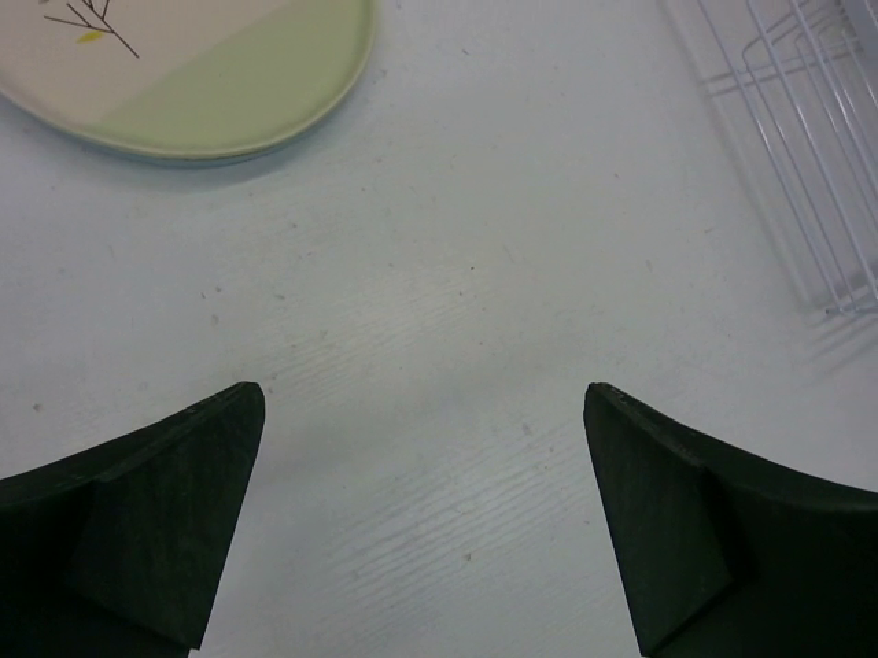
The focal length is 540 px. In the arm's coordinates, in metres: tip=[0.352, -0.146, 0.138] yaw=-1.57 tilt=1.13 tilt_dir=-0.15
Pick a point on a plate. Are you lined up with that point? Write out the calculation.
Plate: pixel (206, 81)
Where the gripper would land if lowered vertically: (352, 423)
Offset right in the image ≈ -0.086 m
Offset up in the image ≈ 0.181 m
Image right, in the arm's axes = (cos(yaw), sin(yaw)) = (cos(-1.57), sin(-1.57)) = (0.001, -1.000)
Image up, in the arm's axes = (-sin(yaw), cos(yaw)) = (1.000, 0.001)
Move = offset right * image right + offset up * image up = -0.086 * (0.001, -1.000) + 0.181 * (1.000, 0.001) = (0.181, 0.086) m
Goal = tip + move = (0.352, -0.146) + (0.181, 0.086) = (0.533, -0.060) m
Distance to move = sqrt(0.181^2 + 0.086^2) = 0.200 m
Lined up (within 0.02 m)? 0.200 >= 0.02, so no
